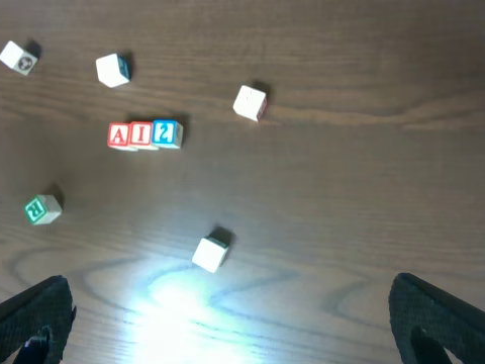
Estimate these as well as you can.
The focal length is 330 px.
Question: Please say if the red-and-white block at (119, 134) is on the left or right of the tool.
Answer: left

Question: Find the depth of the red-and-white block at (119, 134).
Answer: approximately 16.4 in

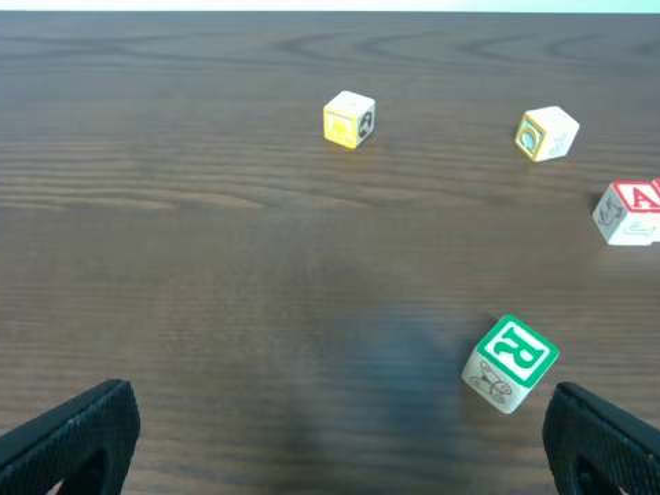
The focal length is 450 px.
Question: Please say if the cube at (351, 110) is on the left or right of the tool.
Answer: right

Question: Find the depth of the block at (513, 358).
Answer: approximately 8.1 in

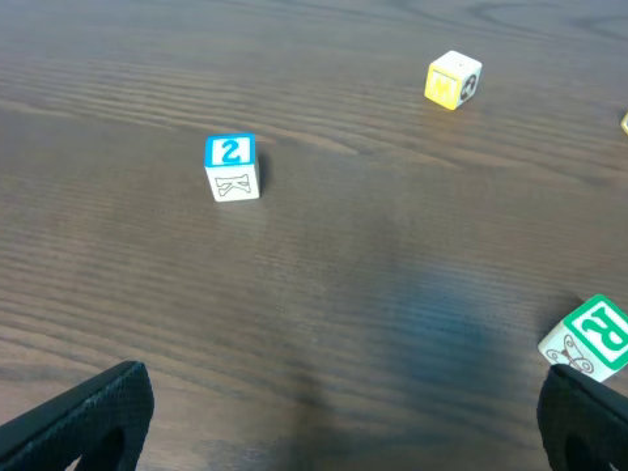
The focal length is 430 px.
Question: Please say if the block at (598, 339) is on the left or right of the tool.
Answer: right

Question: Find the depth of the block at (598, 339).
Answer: approximately 7.5 in

